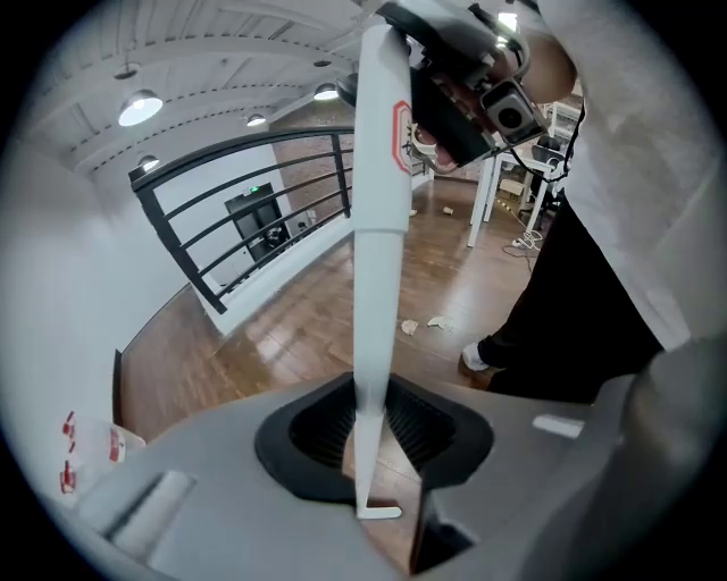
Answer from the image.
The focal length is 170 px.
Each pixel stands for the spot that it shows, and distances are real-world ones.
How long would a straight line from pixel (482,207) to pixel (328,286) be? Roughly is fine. 1.23 m
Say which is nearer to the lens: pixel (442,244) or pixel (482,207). pixel (482,207)
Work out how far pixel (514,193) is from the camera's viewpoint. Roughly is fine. 2.06 m
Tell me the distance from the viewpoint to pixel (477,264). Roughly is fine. 1.11 m
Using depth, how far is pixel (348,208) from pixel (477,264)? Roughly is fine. 1.29 m
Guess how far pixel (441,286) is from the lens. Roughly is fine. 1.00 m
